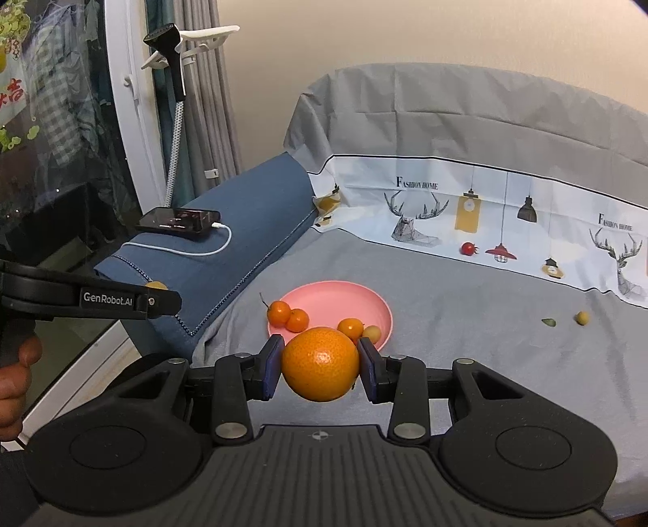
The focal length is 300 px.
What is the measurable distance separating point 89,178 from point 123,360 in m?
1.055

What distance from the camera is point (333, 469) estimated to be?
4.7cm

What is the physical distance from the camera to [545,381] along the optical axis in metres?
0.346

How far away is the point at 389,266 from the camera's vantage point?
0.630 m

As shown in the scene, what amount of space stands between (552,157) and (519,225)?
0.215m

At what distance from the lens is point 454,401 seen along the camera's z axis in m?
0.080

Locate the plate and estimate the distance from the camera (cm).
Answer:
(335, 300), 53.9 cm

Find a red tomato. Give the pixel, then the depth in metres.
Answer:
(468, 248), 0.631 metres

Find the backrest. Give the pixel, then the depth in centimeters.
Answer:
(465, 134), 65.2 centimeters

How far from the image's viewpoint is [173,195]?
93.7 centimetres

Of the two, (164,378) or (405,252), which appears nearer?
(164,378)

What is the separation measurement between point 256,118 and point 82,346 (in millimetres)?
1155

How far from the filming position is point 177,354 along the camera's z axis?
16.41 inches

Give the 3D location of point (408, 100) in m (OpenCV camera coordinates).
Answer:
(0.226, -0.448, 0.683)

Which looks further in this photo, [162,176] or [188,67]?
[162,176]

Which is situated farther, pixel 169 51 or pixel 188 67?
pixel 188 67

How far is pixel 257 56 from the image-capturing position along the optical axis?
36.01 inches

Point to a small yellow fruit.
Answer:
[582, 318]

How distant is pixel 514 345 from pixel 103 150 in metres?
2.010

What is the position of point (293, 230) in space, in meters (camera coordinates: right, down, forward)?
(-0.068, -0.098, 0.730)

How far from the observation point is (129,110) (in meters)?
0.889
